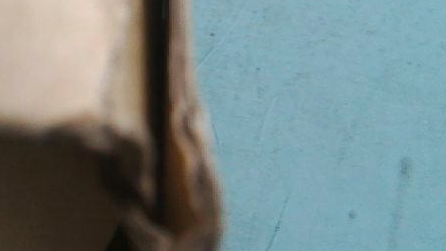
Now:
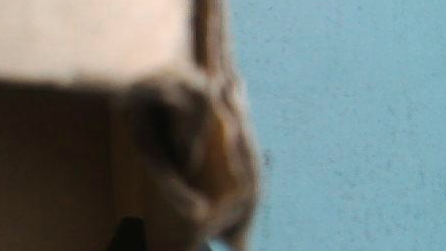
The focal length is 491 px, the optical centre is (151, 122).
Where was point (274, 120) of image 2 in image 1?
[418, 127]
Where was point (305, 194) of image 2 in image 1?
[442, 211]
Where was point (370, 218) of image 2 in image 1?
out of view
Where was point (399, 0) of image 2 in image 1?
out of view
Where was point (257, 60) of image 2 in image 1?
[408, 61]
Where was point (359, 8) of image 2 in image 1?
out of view
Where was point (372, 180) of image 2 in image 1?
out of view
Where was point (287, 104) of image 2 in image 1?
[435, 112]
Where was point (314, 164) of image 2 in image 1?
out of view
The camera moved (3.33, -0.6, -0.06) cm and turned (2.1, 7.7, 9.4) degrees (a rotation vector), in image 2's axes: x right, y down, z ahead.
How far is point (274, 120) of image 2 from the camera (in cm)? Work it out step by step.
Match in image 1: (418, 127)
Lens distortion: small
Without the rotation = (418, 127) rotated by (-2.1, -7.7, -9.4) degrees = (337, 108)
Disparity in x = 337 - 274 = 63 px
Pixels from centre = 337 - 151 = 186 px
Depth = (focal length * move right - pixels from centre * move ahead) / disparity = (491 * 3.33 - 186 * (-0.06)) / 63 = (1635.03 - (-11.16)) / 63 = 1646.19 / 63 = 26.1 cm
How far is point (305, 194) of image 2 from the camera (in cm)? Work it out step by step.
Match in image 1: (442, 211)
Lens distortion: small
Without the rotation = (442, 211) rotated by (-2.1, -7.7, -9.4) degrees = (372, 182)
Disparity in x = 372 - 305 = 67 px
Pixels from centre = 372 - 151 = 221 px
Depth = (focal length * move right - pixels from centre * move ahead) / disparity = (491 * 3.33 - 221 * (-0.06)) / 67 = (1635.03 - (-13.26)) / 67 = 1648.29 / 67 = 24.6 cm
